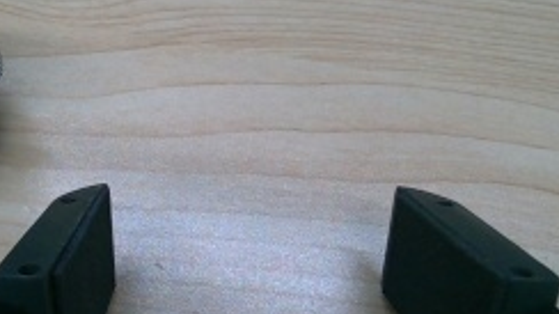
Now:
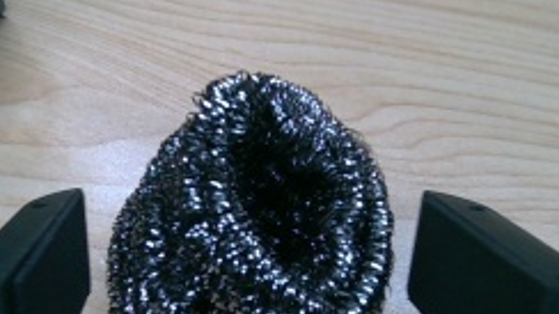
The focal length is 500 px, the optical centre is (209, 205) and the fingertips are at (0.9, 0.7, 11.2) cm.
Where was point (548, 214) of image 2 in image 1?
[209, 35]
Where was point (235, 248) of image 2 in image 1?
out of view
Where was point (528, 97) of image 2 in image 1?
out of view
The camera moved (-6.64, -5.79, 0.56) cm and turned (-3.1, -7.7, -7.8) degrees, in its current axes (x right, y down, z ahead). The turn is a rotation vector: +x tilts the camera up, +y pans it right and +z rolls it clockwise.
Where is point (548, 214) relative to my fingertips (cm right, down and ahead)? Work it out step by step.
Match in image 1: (209, 35)
Lens distortion: small
With the camera's turn undone = (209, 35) rotated by (3.1, 7.7, 7.8) degrees = (303, 8)
Parallax in x = 303 − 548 = -245 px
Pixels from centre = 303 − 209 = 94 px
Depth = (focal length × move right − pixels from centre × move ahead) ÷ parallax = (500 × (-6.64) − 94 × 0.56) ÷ (-245) = (-3320 − 52.64) ÷ (-245) = -3372.64 ÷ (-245) = 13.8 cm
Right of the camera ≈ 9.5 cm
Down from the camera ≈ 0.2 cm
Offset = (right, down, depth) − fingertips = (9.5, 0.2, 13.8) − (0.9, 0.7, 11.2) = (8.6, -0.5, 2.6) cm
Would the fingertips close on that exact spot? no
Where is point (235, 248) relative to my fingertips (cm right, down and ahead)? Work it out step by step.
Match in image 1: out of view, so can't triangulate
Depth by eye ≈ 7.5 cm
Right of the camera = (x − centre x) × depth ÷ focal length = (235 − 209) × 7.5 ÷ 500 = 0.4 cm
Down from the camera = (y − centre y) × depth ÷ focal length = (248 − 205) × 7.5 ÷ 500 = 0.6 cm
Offset = (right, down, depth) − fingertips = (0.4, 0.6, 7.5) − (0.9, 0.7, 11.2) = (-0.5, -0.1, -3.7) cm
Would the fingertips close on that exact spot? maybe
